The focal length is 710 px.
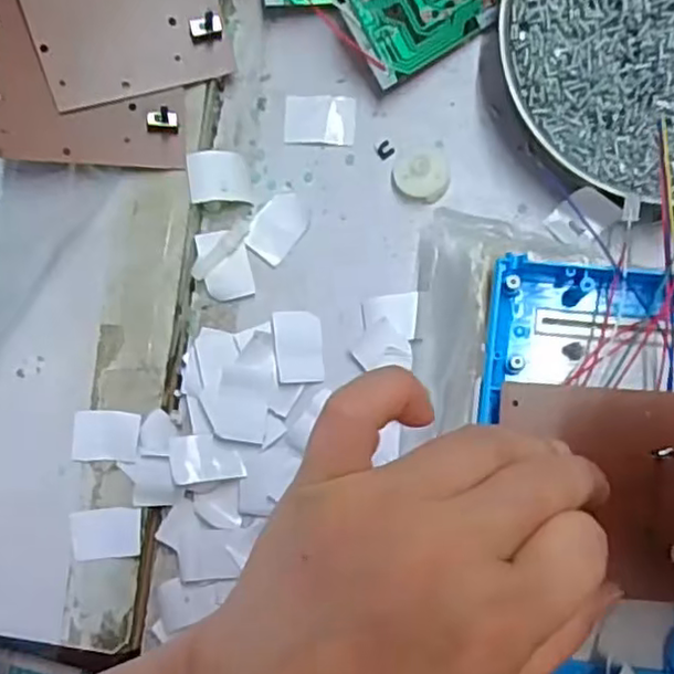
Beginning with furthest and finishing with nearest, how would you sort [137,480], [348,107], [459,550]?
[348,107]
[137,480]
[459,550]

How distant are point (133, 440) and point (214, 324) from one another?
0.195 ft

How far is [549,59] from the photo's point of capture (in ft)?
0.934

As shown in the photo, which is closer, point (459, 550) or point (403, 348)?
point (459, 550)

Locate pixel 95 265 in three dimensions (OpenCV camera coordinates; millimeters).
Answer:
(-101, -29, 304)

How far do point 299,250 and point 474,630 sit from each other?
183 mm

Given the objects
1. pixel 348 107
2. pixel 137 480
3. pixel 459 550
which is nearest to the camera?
pixel 459 550

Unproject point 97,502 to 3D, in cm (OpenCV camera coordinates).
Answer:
(-9.8, 6.8, 28.5)

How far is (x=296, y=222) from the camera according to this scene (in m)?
0.308

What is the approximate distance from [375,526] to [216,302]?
154 mm

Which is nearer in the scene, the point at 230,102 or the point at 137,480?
the point at 137,480

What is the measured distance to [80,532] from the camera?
28.3 centimetres

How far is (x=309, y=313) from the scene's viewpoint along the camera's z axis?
30.0 centimetres

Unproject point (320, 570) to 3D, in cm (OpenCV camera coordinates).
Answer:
(-0.4, 6.2, 18.0)

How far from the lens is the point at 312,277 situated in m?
0.305

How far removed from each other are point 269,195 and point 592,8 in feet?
0.477

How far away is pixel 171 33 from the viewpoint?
304 mm

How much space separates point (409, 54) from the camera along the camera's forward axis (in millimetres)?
301

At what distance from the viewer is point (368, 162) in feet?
1.013

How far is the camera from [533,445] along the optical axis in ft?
0.694

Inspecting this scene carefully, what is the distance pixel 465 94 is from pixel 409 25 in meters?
0.035

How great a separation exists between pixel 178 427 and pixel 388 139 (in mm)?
150

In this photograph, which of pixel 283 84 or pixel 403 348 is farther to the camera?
pixel 283 84
